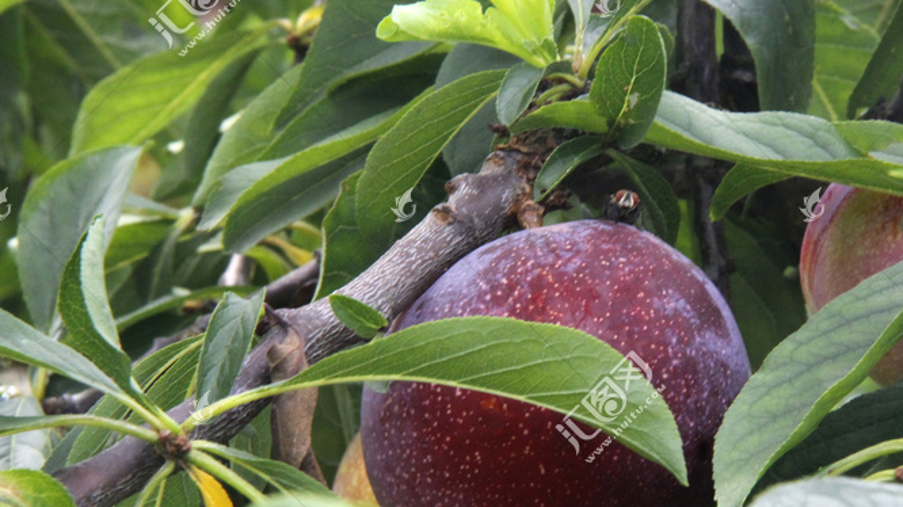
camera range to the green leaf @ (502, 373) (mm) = 259
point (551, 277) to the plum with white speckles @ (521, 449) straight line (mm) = 29
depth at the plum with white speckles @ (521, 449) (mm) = 277
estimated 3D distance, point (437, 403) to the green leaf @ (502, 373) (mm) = 25
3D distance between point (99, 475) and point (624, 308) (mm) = 87
